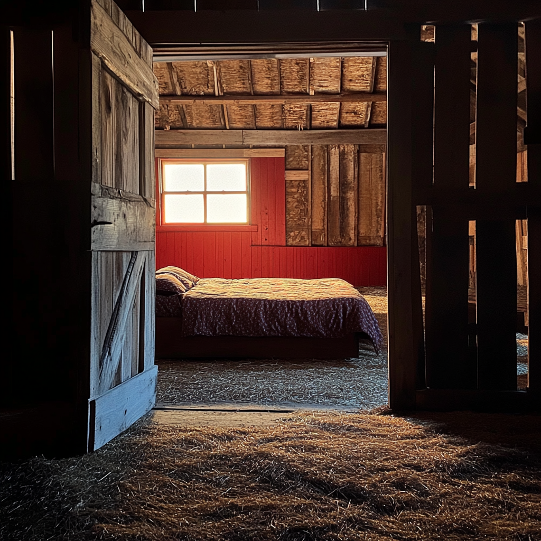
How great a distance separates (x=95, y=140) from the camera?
8.24 ft

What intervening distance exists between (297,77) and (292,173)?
172 cm

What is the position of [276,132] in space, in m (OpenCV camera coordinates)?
(0.10, -2.54, 9.65)

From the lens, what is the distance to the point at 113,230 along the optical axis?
2697 millimetres

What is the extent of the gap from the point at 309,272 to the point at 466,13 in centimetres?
692

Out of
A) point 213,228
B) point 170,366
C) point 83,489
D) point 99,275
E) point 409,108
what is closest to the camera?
point 83,489

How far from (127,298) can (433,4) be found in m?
2.46

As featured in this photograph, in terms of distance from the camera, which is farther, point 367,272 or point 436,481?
point 367,272

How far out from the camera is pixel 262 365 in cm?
463

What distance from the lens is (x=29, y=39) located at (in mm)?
2580

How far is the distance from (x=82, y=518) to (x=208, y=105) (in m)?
8.48

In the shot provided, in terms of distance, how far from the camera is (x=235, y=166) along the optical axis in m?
9.79

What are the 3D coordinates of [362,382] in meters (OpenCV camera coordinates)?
(0.71, 0.86, 4.05)

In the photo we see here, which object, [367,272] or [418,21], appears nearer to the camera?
[418,21]

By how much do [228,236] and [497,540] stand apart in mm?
8255

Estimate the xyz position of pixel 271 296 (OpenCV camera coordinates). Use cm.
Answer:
(1, 25, 512)

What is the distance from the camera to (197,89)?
8.92 metres

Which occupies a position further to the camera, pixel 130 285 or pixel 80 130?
pixel 130 285

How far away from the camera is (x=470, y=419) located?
2.98 meters

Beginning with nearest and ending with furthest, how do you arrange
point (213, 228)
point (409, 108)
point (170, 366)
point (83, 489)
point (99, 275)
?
point (83, 489) → point (99, 275) → point (409, 108) → point (170, 366) → point (213, 228)

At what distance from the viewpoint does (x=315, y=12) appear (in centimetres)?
316

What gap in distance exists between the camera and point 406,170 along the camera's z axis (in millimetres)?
3111

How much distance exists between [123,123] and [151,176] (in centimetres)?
44
